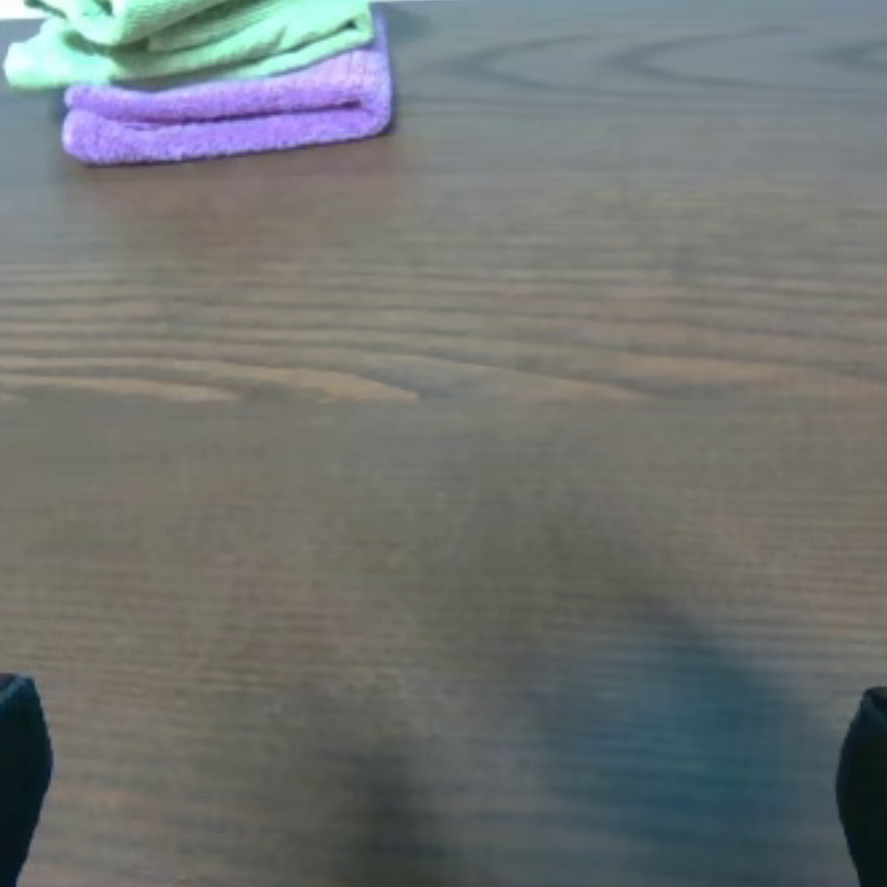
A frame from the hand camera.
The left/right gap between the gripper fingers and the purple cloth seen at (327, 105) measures 0.052 meters left.
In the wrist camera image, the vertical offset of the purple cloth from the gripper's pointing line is 0.025 meters up.
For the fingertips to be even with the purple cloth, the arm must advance 0.358 meters.
